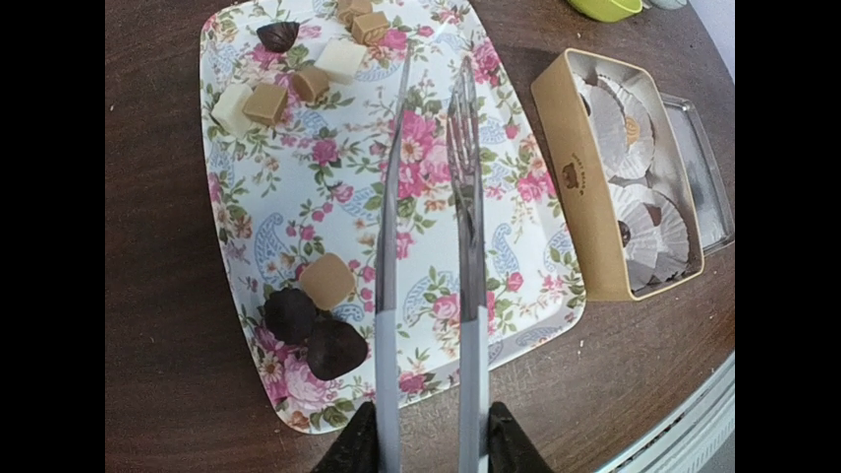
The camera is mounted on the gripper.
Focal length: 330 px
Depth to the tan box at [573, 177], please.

roughly 22.2 centimetres

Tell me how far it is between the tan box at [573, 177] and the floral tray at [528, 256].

roughly 6.7 centimetres

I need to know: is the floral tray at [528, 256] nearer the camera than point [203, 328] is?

nope

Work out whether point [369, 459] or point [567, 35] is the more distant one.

point [567, 35]

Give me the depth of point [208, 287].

roughly 16.6 centimetres

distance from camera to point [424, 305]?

roughly 19.6 centimetres

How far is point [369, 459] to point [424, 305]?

roughly 12.6 centimetres

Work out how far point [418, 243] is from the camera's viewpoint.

roughly 20.0 centimetres

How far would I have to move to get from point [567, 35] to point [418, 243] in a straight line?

roughly 27.3 centimetres

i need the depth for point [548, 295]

roughly 22.2 centimetres

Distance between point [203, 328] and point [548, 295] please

roughly 22.6 centimetres

